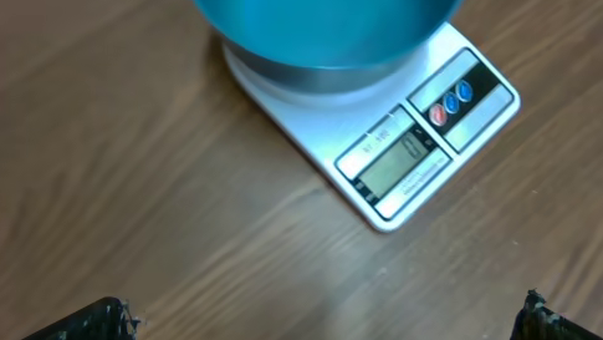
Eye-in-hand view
(1) Tell me how far it is between the bowl at [325, 10] and the scale at [424, 152]. [inches] No need to be exact. Leave out the unit.
Solution: 5
(2) What depth does the camera see point [115, 90] at (inches)? No need to be exact. Leave out the unit.
Solution: 13
(3) how far away is point [366, 182] from the camera in this shot
[inches] No need to be exact. Leave out the unit.
Solution: 11
(4) What's the distance to the bowl at [325, 10] from the camera position (inches)? No need to be exact. Leave out the unit.
Solution: 12
